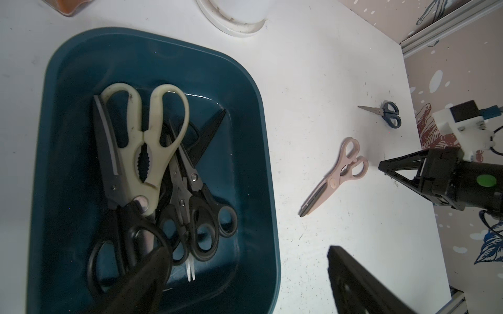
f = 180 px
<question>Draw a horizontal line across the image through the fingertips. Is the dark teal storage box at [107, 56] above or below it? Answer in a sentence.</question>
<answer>In the image, the dark teal storage box at [107, 56] is above the fingertips.</answer>
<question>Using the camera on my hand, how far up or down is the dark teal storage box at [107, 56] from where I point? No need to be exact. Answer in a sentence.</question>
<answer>The vertical component of the dark teal storage box at [107, 56]'s offset from the gripper axis, in the wrist image, is 4 in up.</answer>
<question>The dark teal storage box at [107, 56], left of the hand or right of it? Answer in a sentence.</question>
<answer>With respect to the fingers, the dark teal storage box at [107, 56] is located on the left.</answer>
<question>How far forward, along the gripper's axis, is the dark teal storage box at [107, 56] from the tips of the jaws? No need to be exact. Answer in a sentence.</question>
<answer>Ignoring sideways offset, the dark teal storage box at [107, 56] is ahead of the fingertips along the tool axis by 4 in.</answer>
